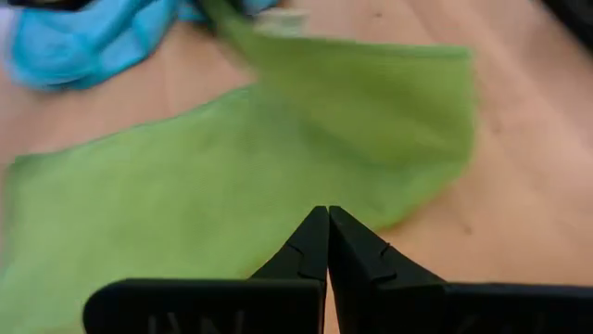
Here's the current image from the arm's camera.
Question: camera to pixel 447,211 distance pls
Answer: 19.3 cm.

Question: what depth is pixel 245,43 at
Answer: 15.8 cm.

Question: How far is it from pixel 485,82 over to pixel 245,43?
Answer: 18.3 cm.

